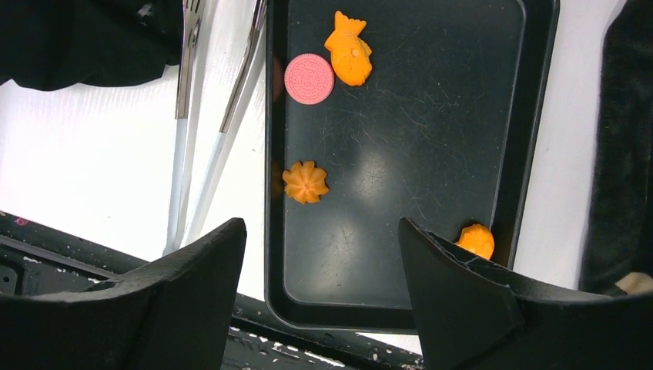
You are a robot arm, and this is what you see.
Question: Working up from the photo's lower edge, would the pink embossed disc be met later than the orange flower-shaped cookie at x=305, y=183?
Answer: yes

Question: Using the usual image convention with the origin at the top-left corner, which has a smaller row index: the pink embossed disc or the orange flower-shaped cookie at x=305, y=183?
Answer: the pink embossed disc

